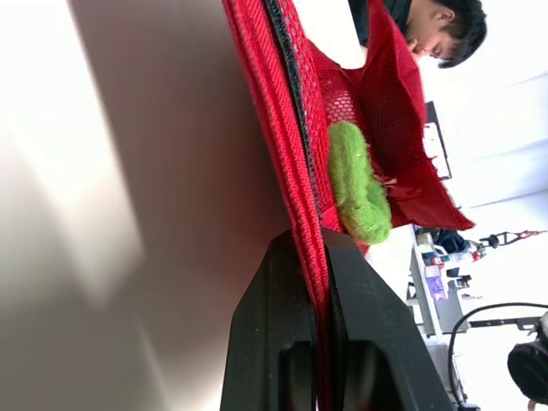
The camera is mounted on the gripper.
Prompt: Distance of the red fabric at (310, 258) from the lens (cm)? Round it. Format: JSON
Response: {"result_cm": 6}

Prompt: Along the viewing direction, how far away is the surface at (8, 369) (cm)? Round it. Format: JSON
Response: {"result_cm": 6}

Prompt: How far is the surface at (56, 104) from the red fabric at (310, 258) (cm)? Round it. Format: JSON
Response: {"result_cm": 7}

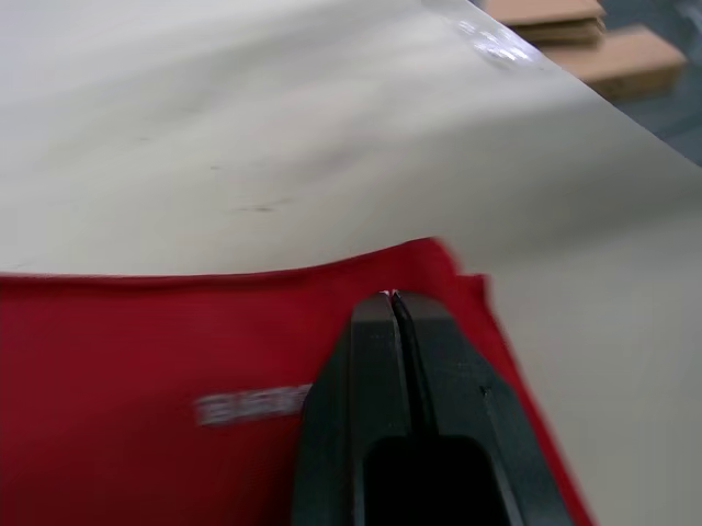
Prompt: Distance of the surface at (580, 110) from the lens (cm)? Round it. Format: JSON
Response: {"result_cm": 18}

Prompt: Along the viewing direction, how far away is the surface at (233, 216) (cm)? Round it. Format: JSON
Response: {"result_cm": 15}

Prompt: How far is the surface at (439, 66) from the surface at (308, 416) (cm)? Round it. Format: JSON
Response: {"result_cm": 19}

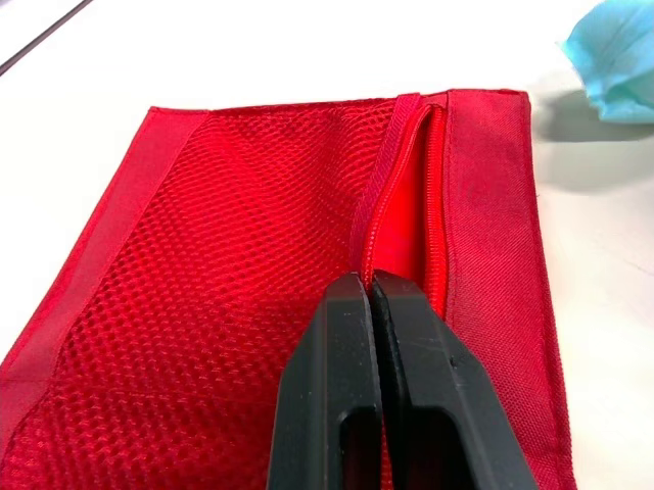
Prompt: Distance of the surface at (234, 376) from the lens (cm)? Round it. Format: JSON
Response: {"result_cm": 11}

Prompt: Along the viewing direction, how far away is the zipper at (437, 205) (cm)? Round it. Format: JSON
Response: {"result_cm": 12}

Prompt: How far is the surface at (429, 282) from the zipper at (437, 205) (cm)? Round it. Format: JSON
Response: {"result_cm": 3}

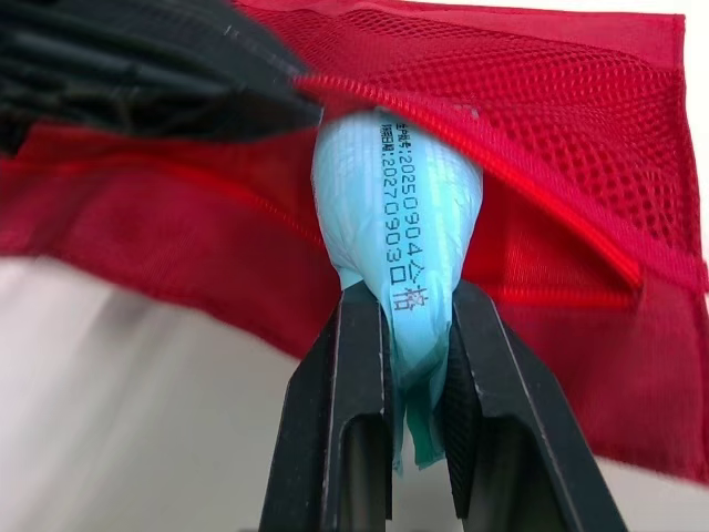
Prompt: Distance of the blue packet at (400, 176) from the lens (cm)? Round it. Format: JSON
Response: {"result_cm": 8}

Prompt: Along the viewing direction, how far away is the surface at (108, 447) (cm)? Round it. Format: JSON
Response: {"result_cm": 11}

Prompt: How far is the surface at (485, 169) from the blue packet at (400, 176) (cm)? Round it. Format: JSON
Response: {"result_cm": 2}

